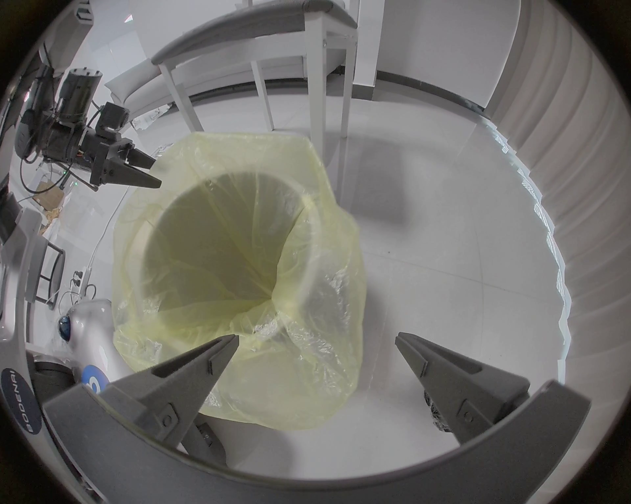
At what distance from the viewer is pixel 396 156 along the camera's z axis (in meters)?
0.56

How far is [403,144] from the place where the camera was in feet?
1.96

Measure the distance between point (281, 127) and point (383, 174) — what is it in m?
0.52

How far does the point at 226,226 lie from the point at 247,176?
0.298 feet

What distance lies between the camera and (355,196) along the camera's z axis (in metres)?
0.48

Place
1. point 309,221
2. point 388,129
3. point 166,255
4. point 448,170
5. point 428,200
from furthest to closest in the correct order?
point 388,129
point 448,170
point 428,200
point 166,255
point 309,221

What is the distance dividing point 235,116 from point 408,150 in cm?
95.3

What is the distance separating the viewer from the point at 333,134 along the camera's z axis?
2.056 feet

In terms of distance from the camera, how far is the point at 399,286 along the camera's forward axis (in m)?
0.37

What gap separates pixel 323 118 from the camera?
0.866 ft

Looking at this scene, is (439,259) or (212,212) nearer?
(212,212)

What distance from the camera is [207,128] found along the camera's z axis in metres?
0.75

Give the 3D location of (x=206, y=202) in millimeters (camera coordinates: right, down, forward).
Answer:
(-156, -71, 213)

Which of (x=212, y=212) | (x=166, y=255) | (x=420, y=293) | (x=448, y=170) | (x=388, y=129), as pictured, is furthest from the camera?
(x=388, y=129)

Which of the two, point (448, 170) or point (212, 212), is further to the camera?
point (448, 170)

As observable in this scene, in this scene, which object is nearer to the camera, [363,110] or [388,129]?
[388,129]

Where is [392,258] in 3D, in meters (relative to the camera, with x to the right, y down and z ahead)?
(0.188, 0.016, 0.397)

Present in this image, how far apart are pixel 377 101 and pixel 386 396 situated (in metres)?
1.37

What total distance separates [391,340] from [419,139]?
83.5 centimetres

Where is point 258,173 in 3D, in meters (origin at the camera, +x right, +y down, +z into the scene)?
(-0.070, -0.097, 0.193)

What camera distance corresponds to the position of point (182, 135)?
760 millimetres

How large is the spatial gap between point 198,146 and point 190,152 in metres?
0.01

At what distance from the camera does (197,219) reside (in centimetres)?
21.4
